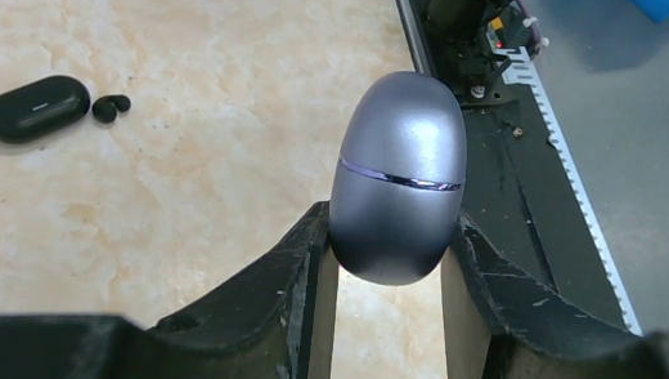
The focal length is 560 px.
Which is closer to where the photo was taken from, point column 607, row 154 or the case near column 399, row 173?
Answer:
case near column 399, row 173
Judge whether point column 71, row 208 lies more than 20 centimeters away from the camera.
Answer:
Yes
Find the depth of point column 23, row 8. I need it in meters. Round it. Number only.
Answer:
0.46
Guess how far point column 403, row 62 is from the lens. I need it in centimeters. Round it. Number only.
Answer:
52
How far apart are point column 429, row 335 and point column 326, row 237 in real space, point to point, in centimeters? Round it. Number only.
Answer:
31
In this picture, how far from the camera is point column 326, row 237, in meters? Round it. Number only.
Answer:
0.12
